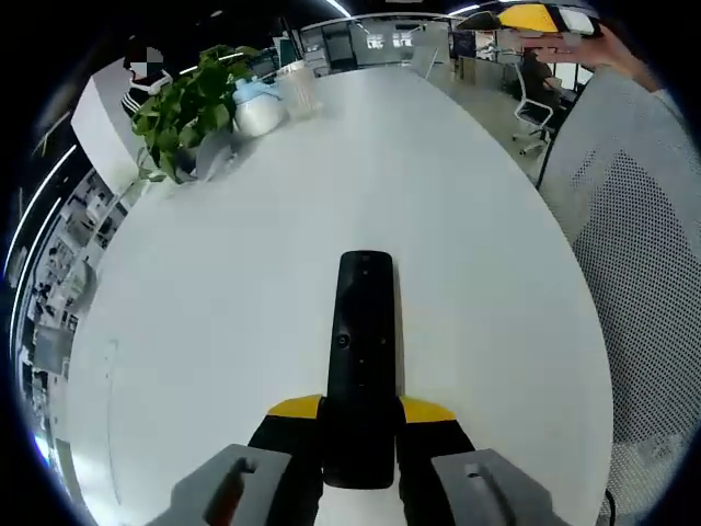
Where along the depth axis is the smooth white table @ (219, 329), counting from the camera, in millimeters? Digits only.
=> 178
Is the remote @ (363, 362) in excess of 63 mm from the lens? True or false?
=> true
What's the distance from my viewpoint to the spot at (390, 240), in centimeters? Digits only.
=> 19.3
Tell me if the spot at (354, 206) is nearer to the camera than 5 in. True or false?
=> false
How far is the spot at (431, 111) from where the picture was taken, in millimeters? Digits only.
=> 342
